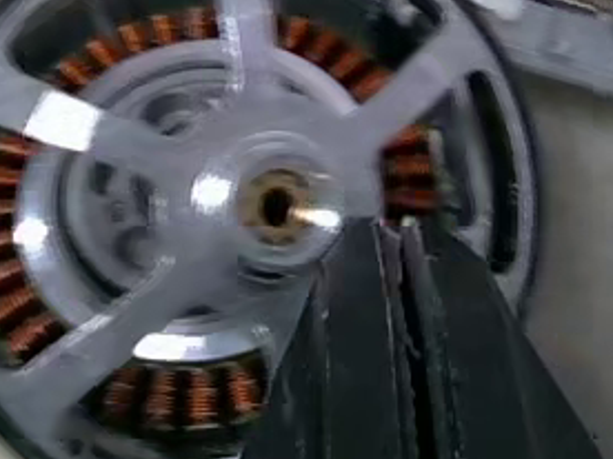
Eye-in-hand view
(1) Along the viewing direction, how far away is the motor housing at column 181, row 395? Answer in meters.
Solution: 0.106m.
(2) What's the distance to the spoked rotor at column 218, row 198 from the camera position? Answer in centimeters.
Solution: 10.4cm.
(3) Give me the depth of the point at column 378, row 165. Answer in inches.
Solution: 4.3in.
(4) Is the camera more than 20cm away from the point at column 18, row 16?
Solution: Nope.
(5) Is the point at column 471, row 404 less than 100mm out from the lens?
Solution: Yep.
